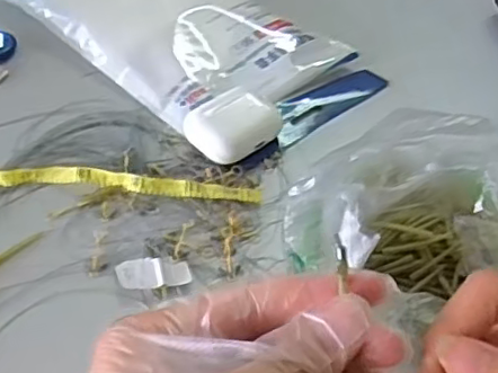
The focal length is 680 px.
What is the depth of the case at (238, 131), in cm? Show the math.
Opposite edges: (195, 148), (273, 104)
True size ~ 5.6 cm
Size in the image = sqrt((273 - 195)**2 + (148 - 104)**2) = 90 px
Depth = focal length * true size / size in the image = 680 * 5.6 / 90 = 42.3 cm
